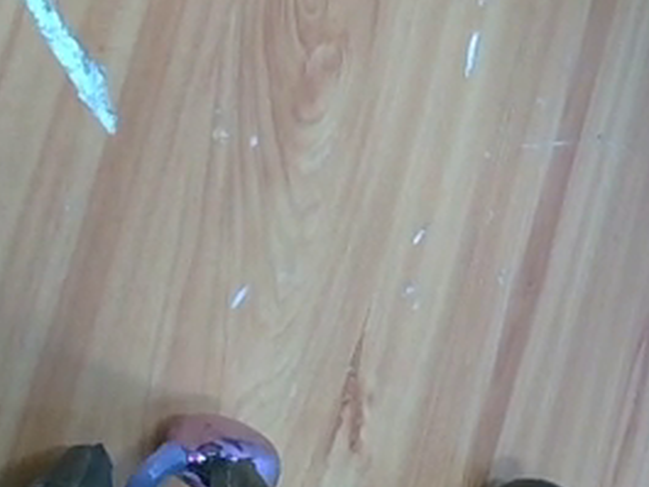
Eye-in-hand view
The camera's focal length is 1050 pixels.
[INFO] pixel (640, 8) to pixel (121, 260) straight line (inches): 7.2
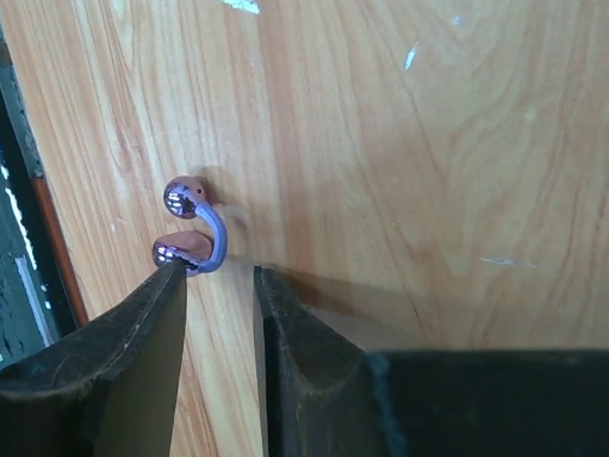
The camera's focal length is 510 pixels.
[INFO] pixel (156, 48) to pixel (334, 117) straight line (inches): 2.4
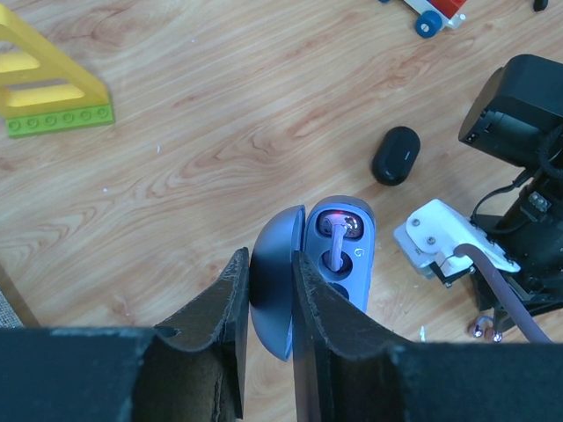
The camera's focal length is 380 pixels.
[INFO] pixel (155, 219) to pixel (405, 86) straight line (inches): 12.1
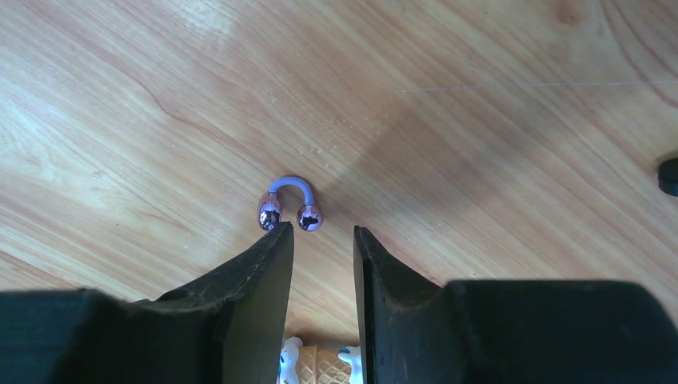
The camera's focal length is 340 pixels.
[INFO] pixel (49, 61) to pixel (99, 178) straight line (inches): 2.3
